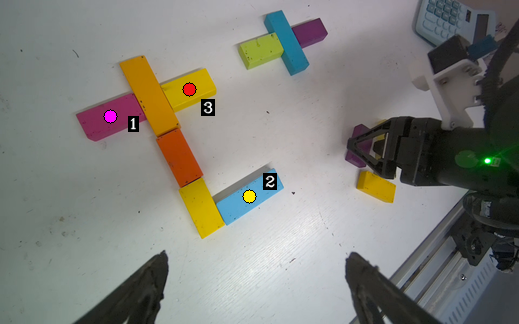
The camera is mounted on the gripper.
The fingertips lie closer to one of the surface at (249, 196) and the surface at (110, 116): the surface at (249, 196).
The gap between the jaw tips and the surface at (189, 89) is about 20 centimeters.
